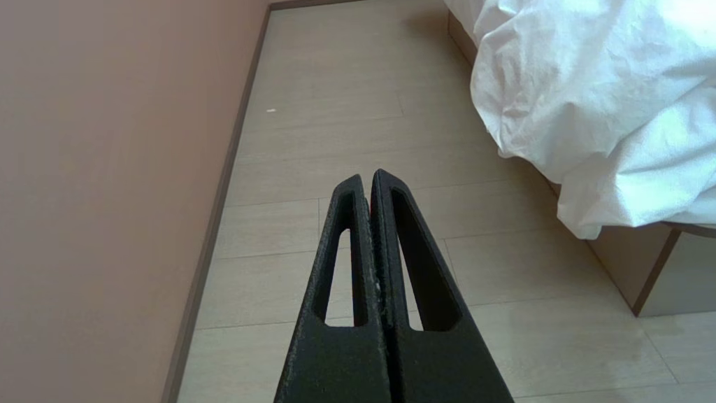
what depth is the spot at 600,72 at 0.501 meters
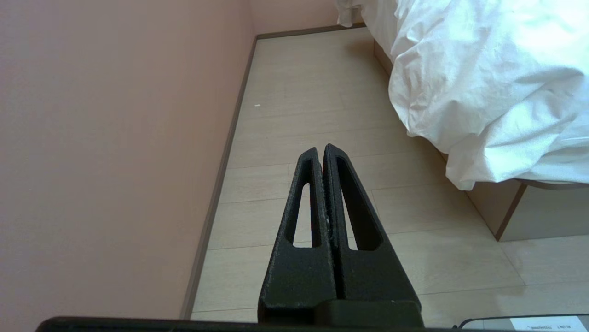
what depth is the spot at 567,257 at 0.801 meters
